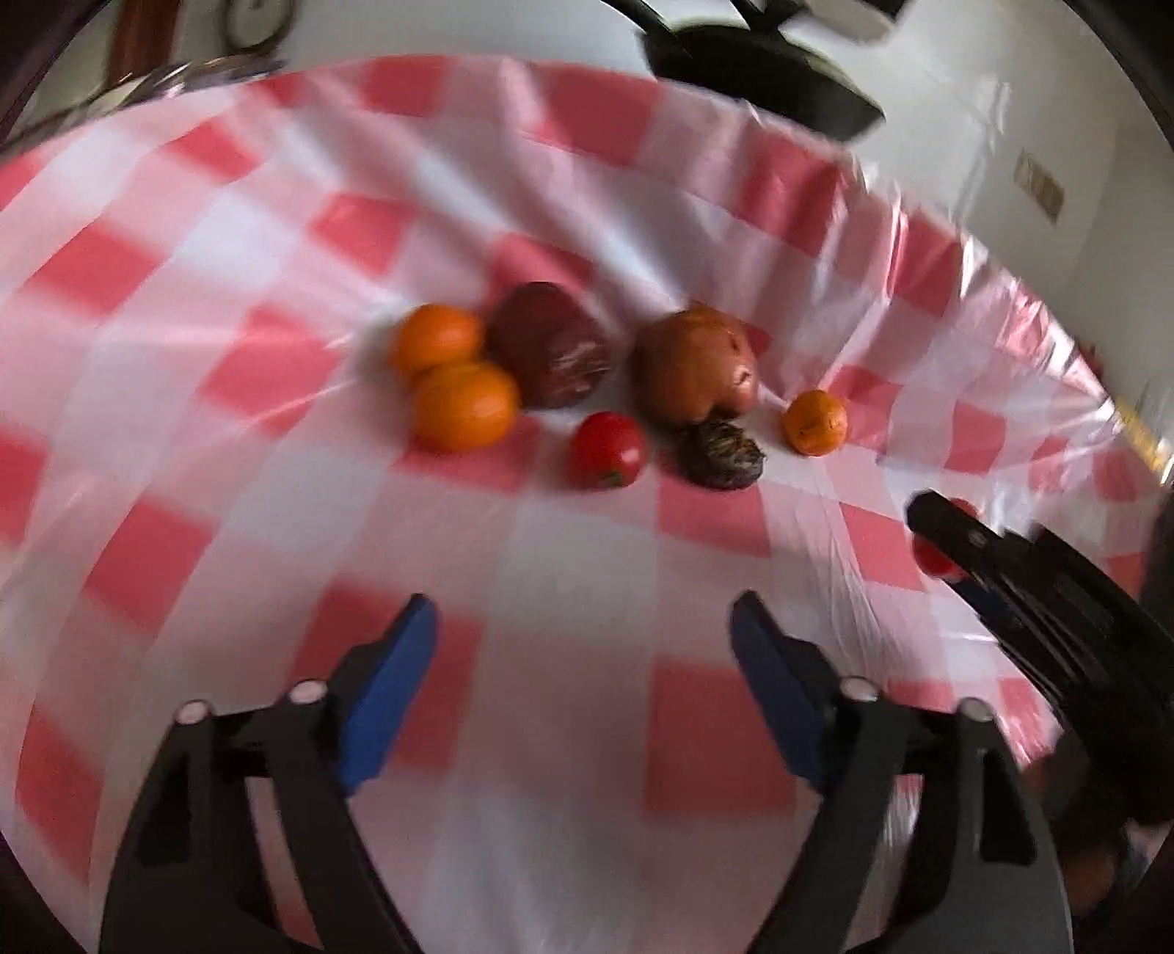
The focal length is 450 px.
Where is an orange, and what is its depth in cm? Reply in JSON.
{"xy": [467, 405], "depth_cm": 17.1}
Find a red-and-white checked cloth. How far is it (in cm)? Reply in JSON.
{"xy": [221, 508], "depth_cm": 13.9}
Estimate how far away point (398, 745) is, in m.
0.106
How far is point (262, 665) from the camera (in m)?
0.108
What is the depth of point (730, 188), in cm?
18.5
